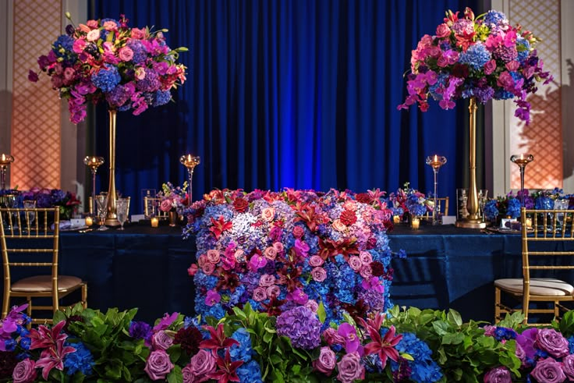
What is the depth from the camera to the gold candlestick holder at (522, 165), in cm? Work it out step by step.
Edges: (531, 154), (521, 206)
Real size across the view ≈ 30.8 cm
Apparent size = √((531 − 521)² + (206 − 154)²) = 53 px
Focal length ≈ 540 px
Distance = focal length × real size / apparent size = 540 × 30.8 / 53 = 313.8 cm
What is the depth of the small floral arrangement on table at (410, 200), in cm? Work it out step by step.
Edges: (387, 201), (432, 201)
Real size across the view ≈ 27.0 cm
Apparent size = 432 − 387 = 45 px
Distance = focal length × real size / apparent size = 540 × 27.0 / 45 = 324.0 cm
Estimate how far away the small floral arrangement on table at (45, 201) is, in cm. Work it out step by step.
Edges: (20, 192), (77, 208)
Real size across the view ≈ 37.1 cm
Apparent size = √((77 − 20)² + (208 − 192)²) = 59 px
Distance = focal length × real size / apparent size = 540 × 37.1 / 59 = 339.6 cm
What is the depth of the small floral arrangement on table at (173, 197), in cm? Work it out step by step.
Edges: (169, 181), (169, 212)
Real size across the view ≈ 18.9 cm
Apparent size = 212 − 181 = 31 px
Distance = focal length × real size / apparent size = 540 × 18.9 / 31 = 329.2 cm
